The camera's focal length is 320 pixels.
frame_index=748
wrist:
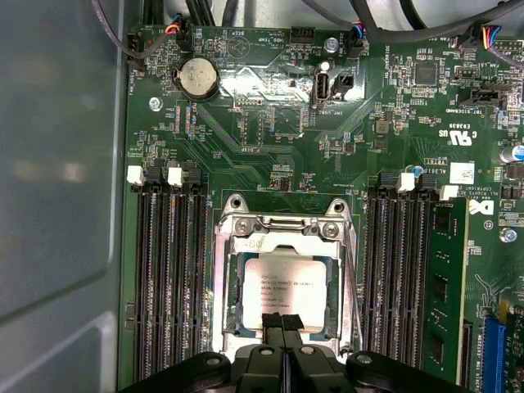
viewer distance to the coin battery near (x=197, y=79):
17.1cm.
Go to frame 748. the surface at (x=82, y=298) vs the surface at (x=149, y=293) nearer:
The surface at (x=82, y=298).
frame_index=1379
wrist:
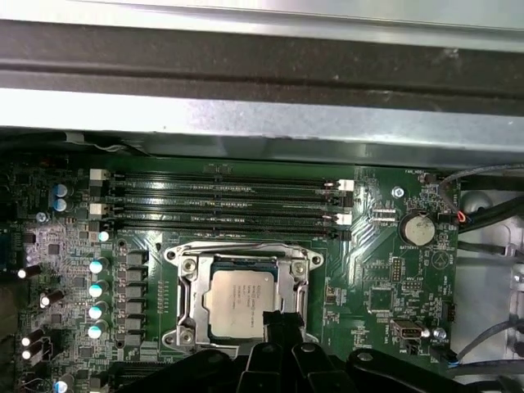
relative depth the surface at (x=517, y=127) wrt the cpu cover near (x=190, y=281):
-14.4cm.
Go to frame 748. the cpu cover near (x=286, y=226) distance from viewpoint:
17.2cm.
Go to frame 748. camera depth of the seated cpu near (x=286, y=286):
16.9cm.
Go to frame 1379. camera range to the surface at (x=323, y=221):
20.8cm.
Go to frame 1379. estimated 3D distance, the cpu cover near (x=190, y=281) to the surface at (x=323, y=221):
9.3cm.
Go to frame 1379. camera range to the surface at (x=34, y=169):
20.3cm.
